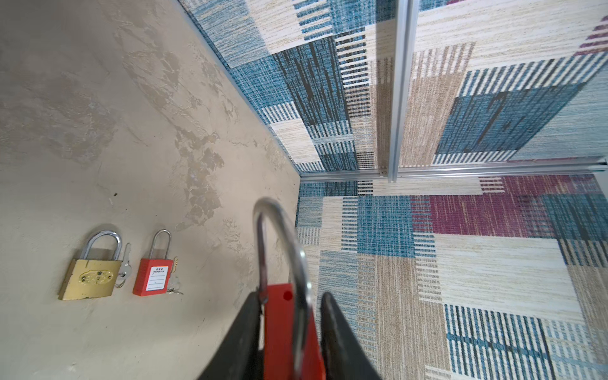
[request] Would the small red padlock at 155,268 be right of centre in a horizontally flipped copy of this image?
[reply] Yes.
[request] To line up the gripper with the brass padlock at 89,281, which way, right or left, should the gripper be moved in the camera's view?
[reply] Left.
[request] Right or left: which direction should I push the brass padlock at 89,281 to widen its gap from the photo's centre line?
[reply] Left.
